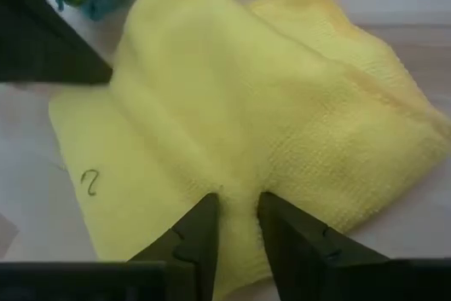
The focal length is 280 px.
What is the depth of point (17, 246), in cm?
15.5
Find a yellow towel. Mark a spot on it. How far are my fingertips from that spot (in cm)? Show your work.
Where the fingertips would meet: at (239, 201), depth ~ 10.9 cm
Yellow towel: at (260, 99), depth ~ 11.4 cm
Forward = object depth - fingertip depth = 11.4 - 10.9 = 0.5 cm
Right of the fingertips ~ 0.9 cm
Down from the fingertips ~ -4.1 cm
Distance = sqrt(forward**2 + right**2 + down**2) = sqrt(0.5**2 + 0.9**2 + (-4.1)**2) = 4.2 cm
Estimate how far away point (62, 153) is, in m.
0.155
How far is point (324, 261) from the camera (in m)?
0.059
